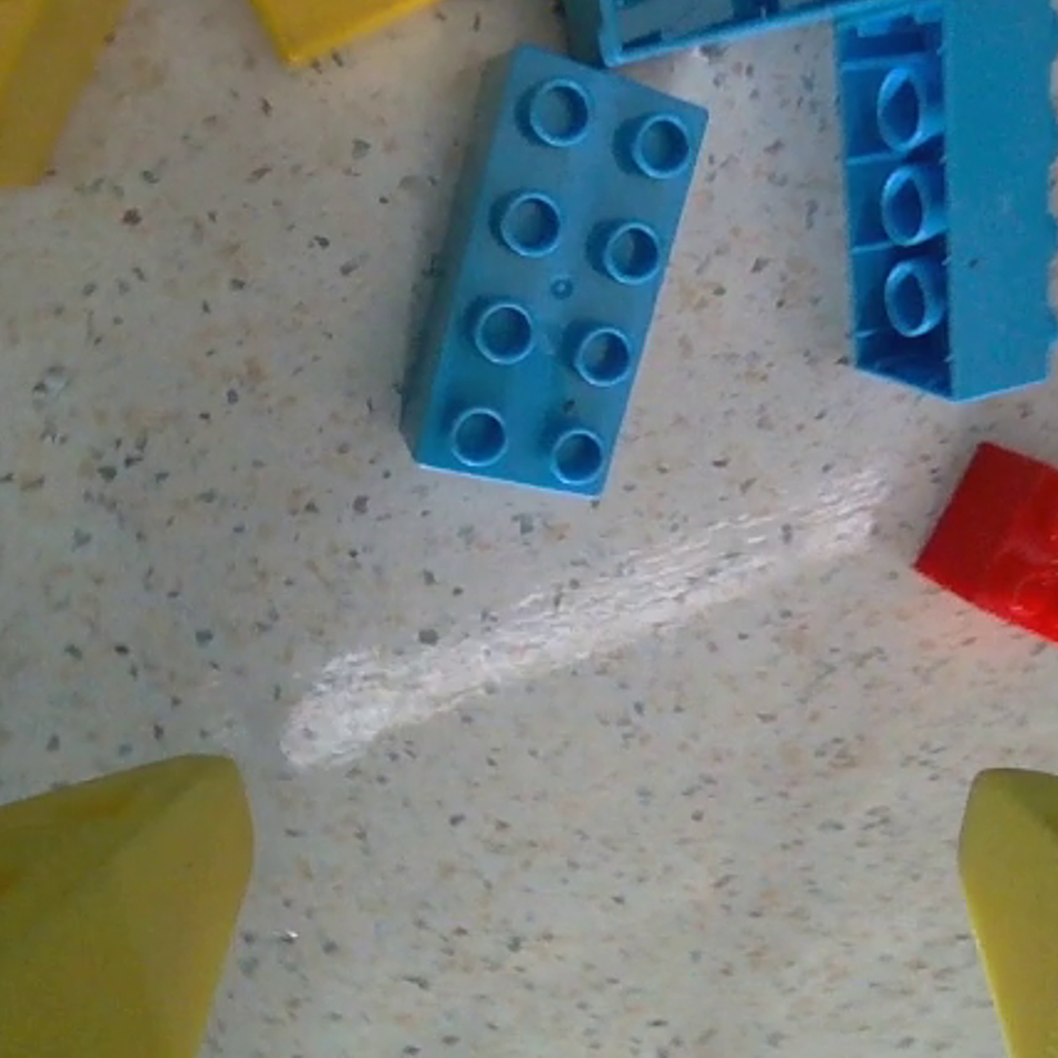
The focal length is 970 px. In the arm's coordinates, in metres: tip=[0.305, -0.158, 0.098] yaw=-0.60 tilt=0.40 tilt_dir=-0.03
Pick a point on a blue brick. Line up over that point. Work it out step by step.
Blue brick: at (581, 154)
Spot straight below the gripper: (444, 536)
Offset right in the image ≈ 0.020 m
Offset up in the image ≈ 0.065 m
Image right, in the arm's axes = (cos(yaw), sin(yaw)) = (cos(-0.60), sin(-0.60)) = (0.825, -0.565)
Image up, in the arm's axes = (-sin(yaw), cos(yaw)) = (0.565, 0.825)
Move = offset right × image right + offset up × image up = 0.020 × (0.825, -0.565) + 0.065 × (0.565, 0.825) = (0.053, 0.042) m
New position = tip + move = (0.305, -0.158) + (0.053, 0.042) = (0.358, -0.116) m
Length of the move = √(0.053² + 0.042²) = 0.068 m
Lined up before moving (within 0.02 m)? 0.068 ≥ 0.02, so no
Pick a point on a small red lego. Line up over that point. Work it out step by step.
Small red lego: at (1027, 543)
Spot straight below the gripper: (444, 536)
Offset right in the image ≈ 0.110 m
Offset up in the image ≈ -0.007 m
Image right, in the arm's axes = (cos(yaw), sin(yaw)) = (cos(-0.60), sin(-0.60)) = (0.825, -0.565)
Image up, in the arm's axes = (-sin(yaw), cos(yaw)) = (0.565, 0.825)
Move = offset right × image right + offset up × image up = 0.110 × (0.825, -0.565) + (-0.007) × (0.565, 0.825) = (0.087, -0.068) m
New position = tip + move = (0.305, -0.158) + (0.087, -0.068) = (0.392, -0.226) m
Length of the move = √(0.087² + (-0.068)²) = 0.110 m
Lined up before moving (within 0.02 m)? 0.110 ≥ 0.02, so no
